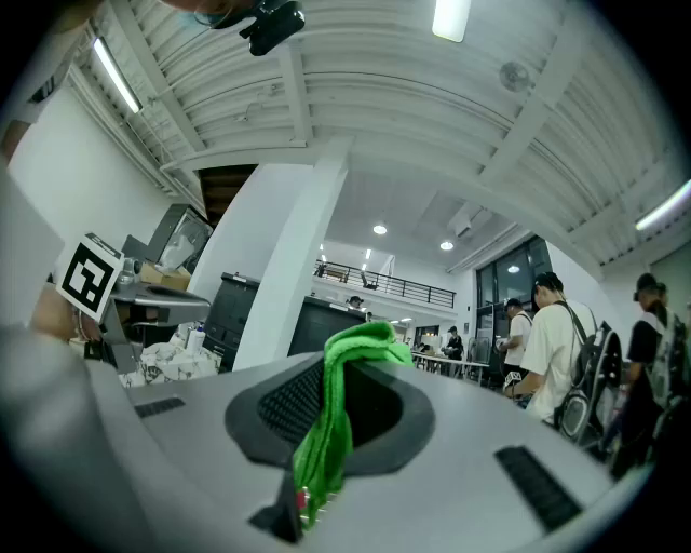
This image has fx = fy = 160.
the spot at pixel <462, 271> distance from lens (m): 5.7
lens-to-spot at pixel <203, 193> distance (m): 2.1
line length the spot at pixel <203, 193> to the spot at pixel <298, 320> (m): 2.7
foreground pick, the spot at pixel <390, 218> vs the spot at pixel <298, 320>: spot at pixel <298, 320>
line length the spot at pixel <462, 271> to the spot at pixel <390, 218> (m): 3.8
